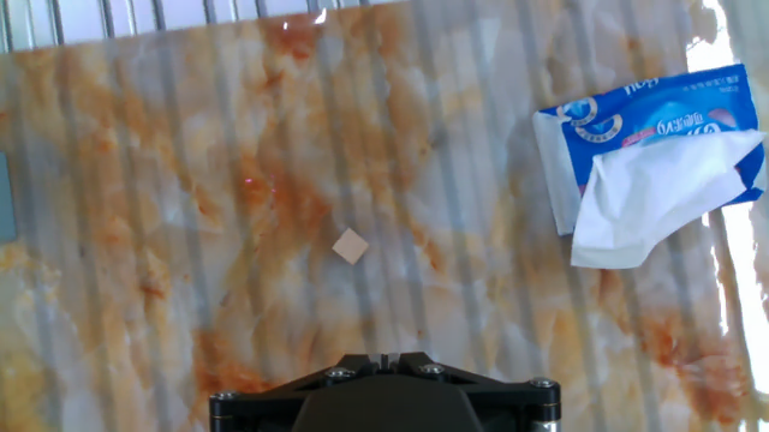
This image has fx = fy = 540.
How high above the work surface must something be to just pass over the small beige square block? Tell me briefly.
Its top is 20 mm up.

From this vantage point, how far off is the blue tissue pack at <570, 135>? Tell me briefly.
It's about 378 mm away.

